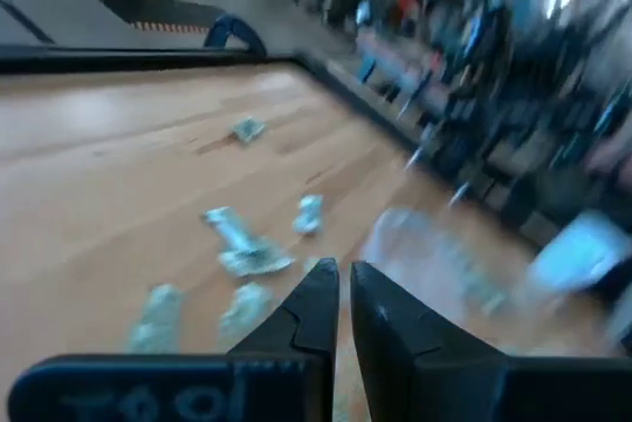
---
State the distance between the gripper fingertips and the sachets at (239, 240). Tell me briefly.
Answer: 8.7 inches in a straight line.
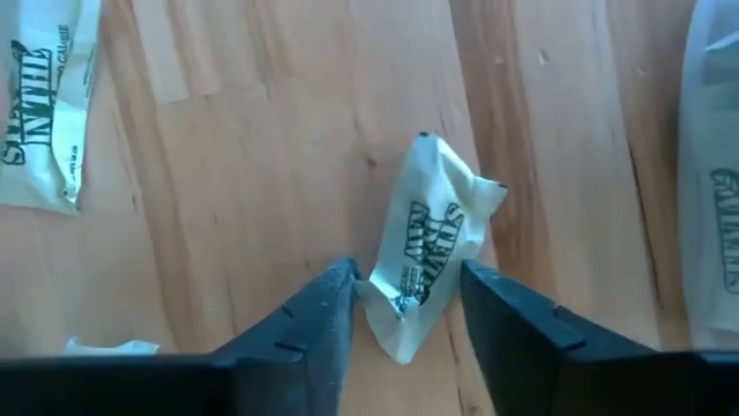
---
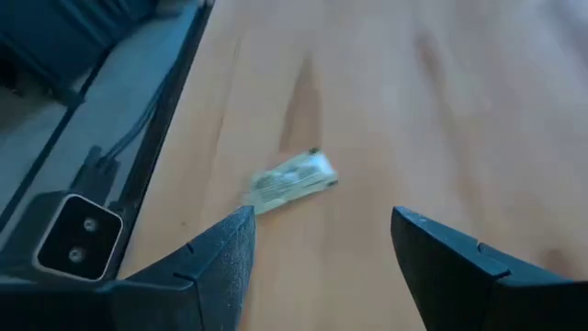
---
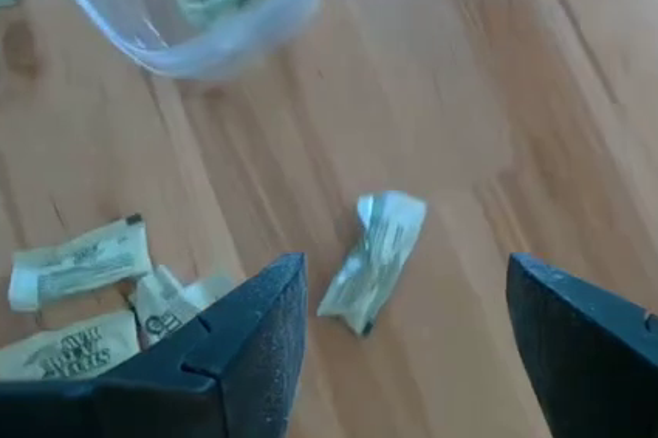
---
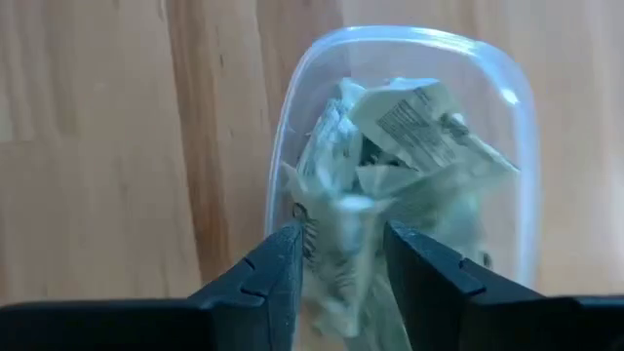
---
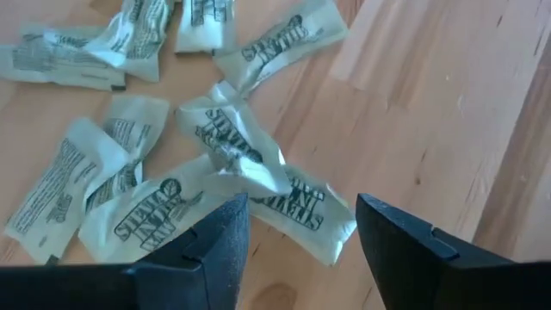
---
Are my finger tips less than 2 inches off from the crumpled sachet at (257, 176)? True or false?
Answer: True
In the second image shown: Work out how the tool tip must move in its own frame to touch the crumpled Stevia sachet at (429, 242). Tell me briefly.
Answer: Move 0.1 inches right, 0.6 inches up and 0.4 inches back.
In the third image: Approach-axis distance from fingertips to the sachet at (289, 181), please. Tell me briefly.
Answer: 3.6 inches along the approach axis.
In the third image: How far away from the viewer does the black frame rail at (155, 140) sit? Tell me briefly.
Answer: 10.6 inches or so.
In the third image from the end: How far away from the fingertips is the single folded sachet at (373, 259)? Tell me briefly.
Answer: I estimate 4.0 inches.
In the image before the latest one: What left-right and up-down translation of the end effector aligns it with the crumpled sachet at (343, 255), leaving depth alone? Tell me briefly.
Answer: 0.0 inches left and 0.5 inches down, then it's aligned.
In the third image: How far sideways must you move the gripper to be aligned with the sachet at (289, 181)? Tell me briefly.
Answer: Just about 0.6 inches left.
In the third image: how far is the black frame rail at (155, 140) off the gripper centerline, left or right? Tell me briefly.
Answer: Something like 5.5 inches left.
